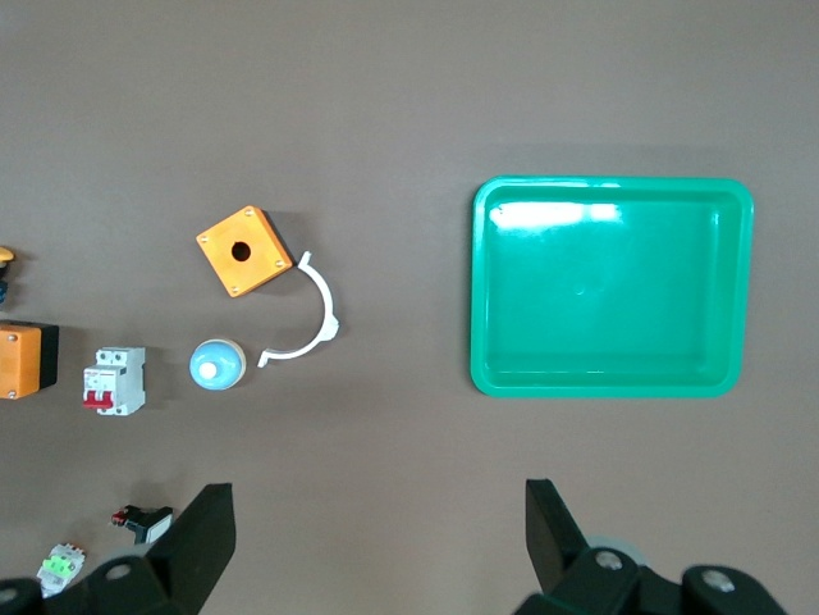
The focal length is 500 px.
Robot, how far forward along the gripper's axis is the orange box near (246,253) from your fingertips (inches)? Still 16 inches.
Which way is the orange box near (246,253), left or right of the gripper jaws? Left!
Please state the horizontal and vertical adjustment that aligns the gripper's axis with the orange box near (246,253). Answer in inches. The gripper should go 7 inches left and 3 inches up.
